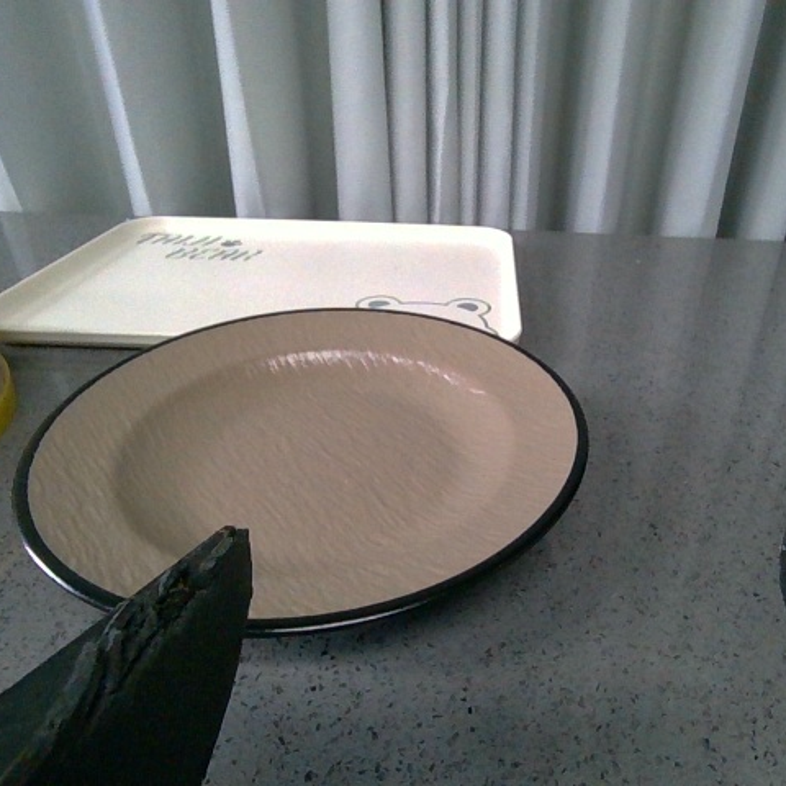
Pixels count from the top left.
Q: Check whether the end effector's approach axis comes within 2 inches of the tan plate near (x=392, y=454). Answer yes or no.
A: no
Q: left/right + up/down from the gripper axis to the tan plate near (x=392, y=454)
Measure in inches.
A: 1.4 inches left / 4.1 inches down
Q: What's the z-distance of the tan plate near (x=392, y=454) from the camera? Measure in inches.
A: approximately 11.9 inches
